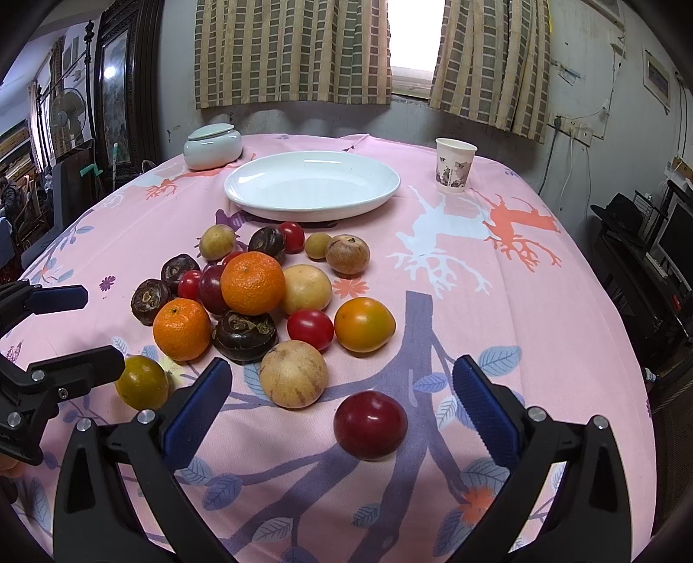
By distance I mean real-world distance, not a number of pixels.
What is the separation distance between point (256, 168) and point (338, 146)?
0.24 m

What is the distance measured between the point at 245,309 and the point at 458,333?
16.0 cm

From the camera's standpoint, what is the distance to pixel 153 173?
46.3 cm

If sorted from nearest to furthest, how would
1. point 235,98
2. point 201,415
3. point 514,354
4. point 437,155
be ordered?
point 201,415, point 514,354, point 437,155, point 235,98

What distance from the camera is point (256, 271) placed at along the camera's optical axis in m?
0.17

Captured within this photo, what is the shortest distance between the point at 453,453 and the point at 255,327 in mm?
152

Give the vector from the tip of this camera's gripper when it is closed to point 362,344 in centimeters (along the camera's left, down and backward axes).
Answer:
(-1.2, 0.3, -4.1)

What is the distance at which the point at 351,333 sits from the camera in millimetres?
171

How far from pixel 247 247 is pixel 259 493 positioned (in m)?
0.24

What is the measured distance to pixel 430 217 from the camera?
33.4 cm

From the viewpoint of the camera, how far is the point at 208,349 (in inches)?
7.01

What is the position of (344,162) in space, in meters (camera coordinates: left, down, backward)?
(-0.001, -0.212, -0.438)

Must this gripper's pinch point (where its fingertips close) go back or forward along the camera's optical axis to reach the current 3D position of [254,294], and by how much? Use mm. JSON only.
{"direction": "forward", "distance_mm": 33}

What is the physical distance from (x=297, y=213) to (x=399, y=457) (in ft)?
0.80

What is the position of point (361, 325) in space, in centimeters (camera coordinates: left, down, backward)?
(-1.2, 2.7, -17.0)

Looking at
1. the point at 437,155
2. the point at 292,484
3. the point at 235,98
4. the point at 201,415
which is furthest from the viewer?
the point at 235,98

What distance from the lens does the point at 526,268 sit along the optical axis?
9.77 inches

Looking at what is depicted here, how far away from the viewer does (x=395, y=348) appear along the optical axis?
0.621ft

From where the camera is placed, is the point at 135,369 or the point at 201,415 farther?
the point at 135,369

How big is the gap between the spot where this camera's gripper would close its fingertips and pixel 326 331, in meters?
0.05

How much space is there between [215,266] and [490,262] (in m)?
0.27

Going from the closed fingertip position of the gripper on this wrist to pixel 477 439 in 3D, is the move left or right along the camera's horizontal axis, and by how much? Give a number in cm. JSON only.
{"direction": "right", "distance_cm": 8.4}

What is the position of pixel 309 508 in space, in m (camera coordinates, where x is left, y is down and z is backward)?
(0.018, 0.121, -0.104)

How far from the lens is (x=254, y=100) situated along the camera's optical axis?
3.086 feet

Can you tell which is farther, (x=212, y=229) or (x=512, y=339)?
(x=212, y=229)

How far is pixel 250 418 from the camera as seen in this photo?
14.3cm

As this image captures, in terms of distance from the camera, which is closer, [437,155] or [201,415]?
[201,415]
